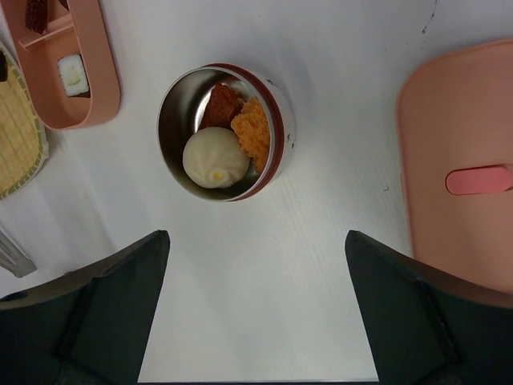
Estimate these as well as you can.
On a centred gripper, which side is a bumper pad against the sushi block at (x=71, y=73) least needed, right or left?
right

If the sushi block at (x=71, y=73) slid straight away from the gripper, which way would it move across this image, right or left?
left

